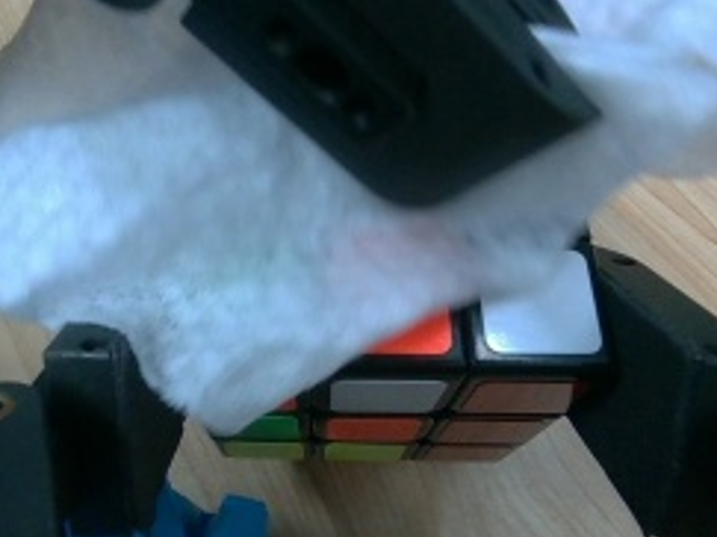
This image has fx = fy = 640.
Question: How far off is the colour cube seen at (423, 399) from whoever took this picture? Answer in a sentence.
Answer: From the look of it, the colour cube seen at (423, 399) is 7.7 centimeters from the camera.

Question: The wipe seen at (172, 228) is how far from the camera? Answer in a sentence.
Answer: The camera sees the wipe seen at (172, 228) at a depth of 7.4 centimeters.

Question: depth of the spot at pixel (275, 473)
Answer in a sentence.
Answer: Relative to the camera, the spot at pixel (275, 473) sits at a depth of 15.0 centimeters.

Question: So how far away from us is the spot at pixel (671, 532) in this picture? Answer in a sentence.
Answer: The depth of the spot at pixel (671, 532) is 7.2 centimeters.

